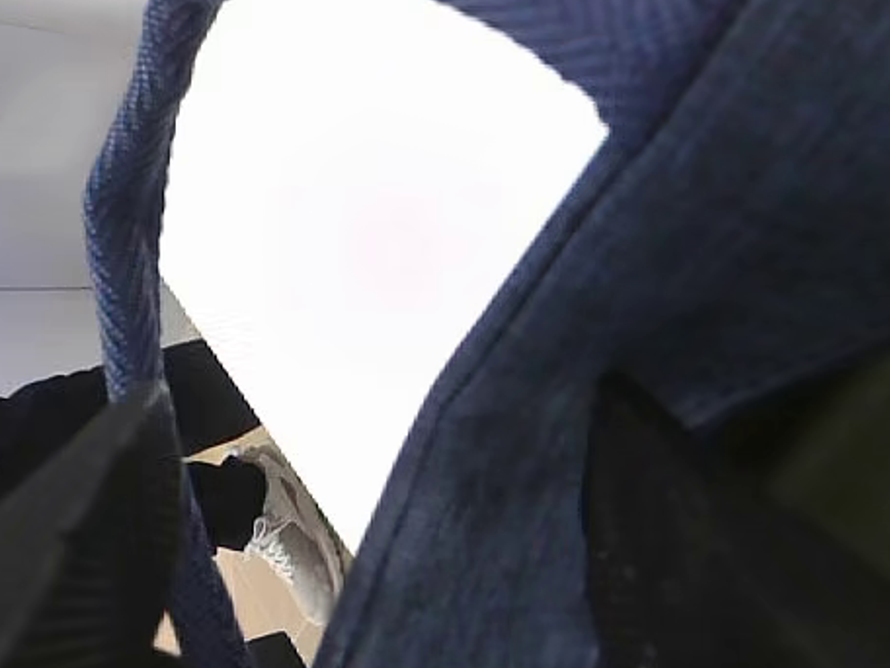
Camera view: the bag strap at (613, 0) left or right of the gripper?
right
